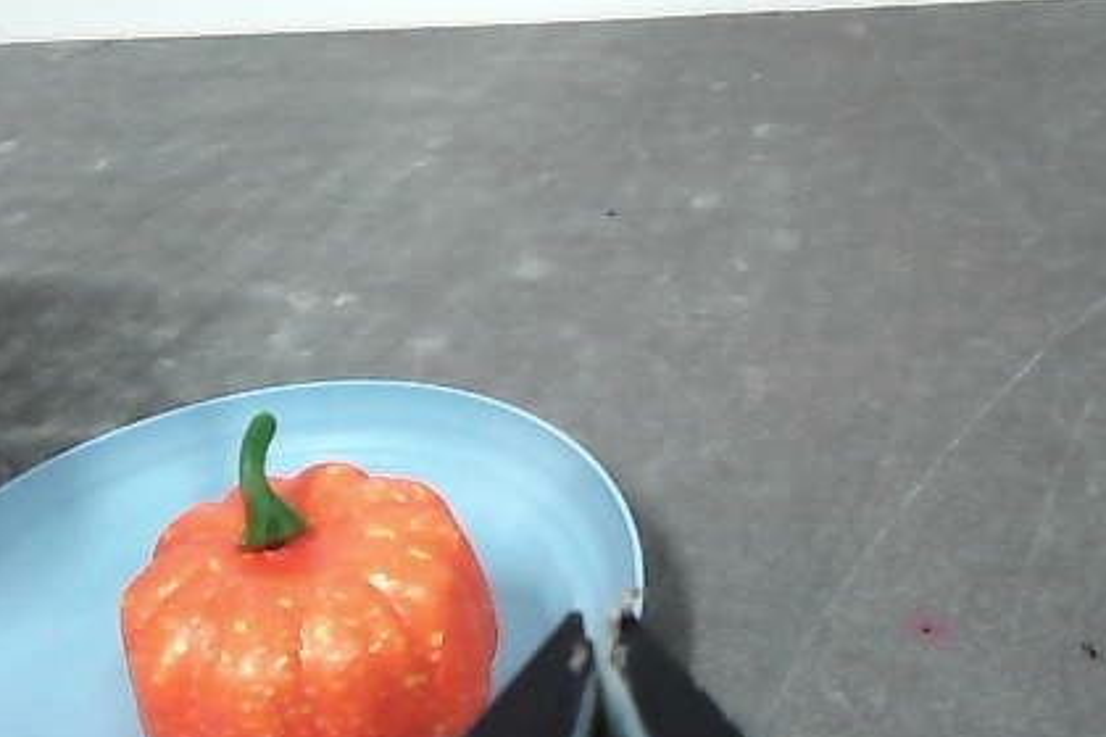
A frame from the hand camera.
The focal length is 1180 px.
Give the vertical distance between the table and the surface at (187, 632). 56mm
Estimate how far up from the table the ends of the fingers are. 120mm
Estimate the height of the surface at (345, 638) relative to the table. 54mm
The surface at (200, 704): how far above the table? 48mm
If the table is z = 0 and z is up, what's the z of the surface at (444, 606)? 48mm
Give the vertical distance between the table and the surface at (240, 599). 58mm
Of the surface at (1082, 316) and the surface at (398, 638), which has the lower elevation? the surface at (1082, 316)
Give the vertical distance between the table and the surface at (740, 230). 0mm
